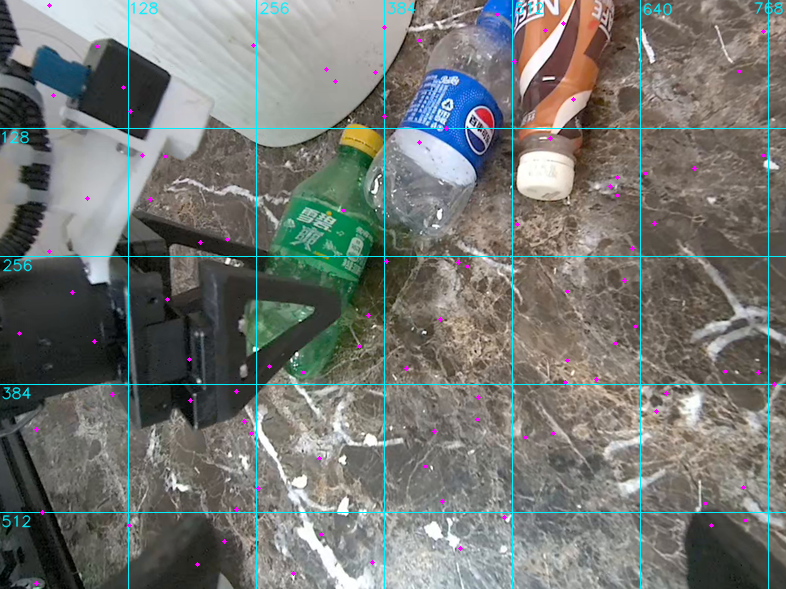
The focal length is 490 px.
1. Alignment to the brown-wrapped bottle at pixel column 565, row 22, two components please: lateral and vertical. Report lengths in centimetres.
Right 6.6 centimetres and up 7.8 centimetres.
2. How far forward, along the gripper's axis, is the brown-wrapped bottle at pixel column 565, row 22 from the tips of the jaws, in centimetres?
23.3 centimetres.
